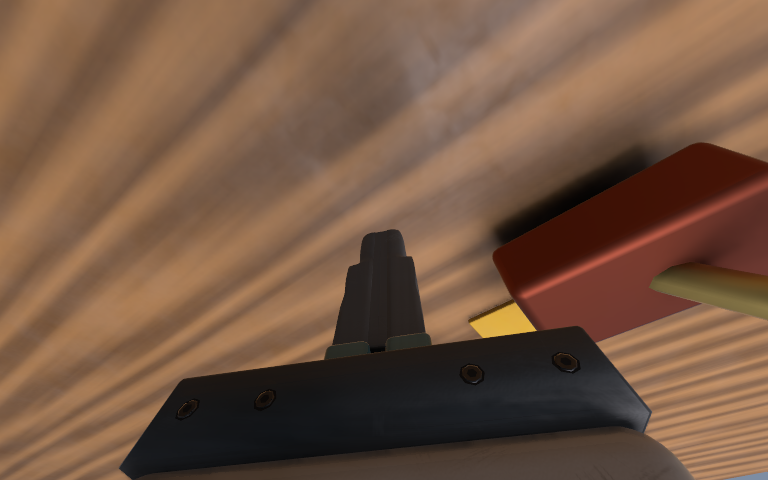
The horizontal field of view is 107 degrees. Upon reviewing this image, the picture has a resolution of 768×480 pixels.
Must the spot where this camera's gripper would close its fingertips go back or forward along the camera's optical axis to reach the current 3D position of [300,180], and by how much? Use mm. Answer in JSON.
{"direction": "forward", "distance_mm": 57}

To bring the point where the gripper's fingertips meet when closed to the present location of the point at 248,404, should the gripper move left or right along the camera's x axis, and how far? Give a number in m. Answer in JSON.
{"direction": "left", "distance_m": 0.030}

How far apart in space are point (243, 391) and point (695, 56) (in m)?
0.279

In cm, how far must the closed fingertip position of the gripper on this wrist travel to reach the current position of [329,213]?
9.1

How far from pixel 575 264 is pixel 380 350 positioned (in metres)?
0.144

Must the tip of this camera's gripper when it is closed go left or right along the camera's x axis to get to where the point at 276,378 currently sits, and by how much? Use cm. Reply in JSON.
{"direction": "left", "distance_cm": 2.6}

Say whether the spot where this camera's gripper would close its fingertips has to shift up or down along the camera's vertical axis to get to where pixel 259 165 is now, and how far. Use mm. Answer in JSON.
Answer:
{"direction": "up", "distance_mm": 60}

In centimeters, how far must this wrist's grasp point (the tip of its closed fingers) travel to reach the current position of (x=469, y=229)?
11.1

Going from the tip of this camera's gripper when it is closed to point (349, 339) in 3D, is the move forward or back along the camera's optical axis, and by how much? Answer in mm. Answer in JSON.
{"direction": "back", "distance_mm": 69}

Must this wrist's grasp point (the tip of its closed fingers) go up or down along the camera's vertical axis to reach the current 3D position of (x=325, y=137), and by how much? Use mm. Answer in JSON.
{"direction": "up", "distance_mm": 76}

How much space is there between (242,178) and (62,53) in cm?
11.0

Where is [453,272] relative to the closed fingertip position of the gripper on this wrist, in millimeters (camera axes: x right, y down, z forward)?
(63, 23, 113)

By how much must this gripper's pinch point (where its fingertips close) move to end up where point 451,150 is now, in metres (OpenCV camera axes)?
(0.046, -0.070, 0.046)

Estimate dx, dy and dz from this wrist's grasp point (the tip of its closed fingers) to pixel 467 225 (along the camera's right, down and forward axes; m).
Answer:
(0.068, -0.019, 0.083)

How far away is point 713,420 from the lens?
465 millimetres

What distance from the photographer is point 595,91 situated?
180mm

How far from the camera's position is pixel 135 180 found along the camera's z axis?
20.8 cm

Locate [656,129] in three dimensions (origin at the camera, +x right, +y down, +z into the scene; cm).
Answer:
(18.4, -7.5, 19.4)

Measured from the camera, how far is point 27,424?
42.8 centimetres

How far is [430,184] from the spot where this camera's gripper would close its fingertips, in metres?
0.085
